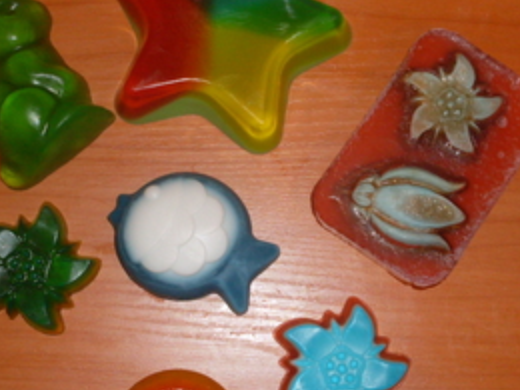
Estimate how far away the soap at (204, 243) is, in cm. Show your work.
Endpoints: (114, 245), (277, 246)
Physical span ≈ 6.6 cm
Span in the image = √((277 − 114)² + (246 − 245)²) = 163 px
Focal length ≈ 990 px
Distance = focal length × physical span / span in the image = 990 × 6.6 / 163 = 40.1 cm
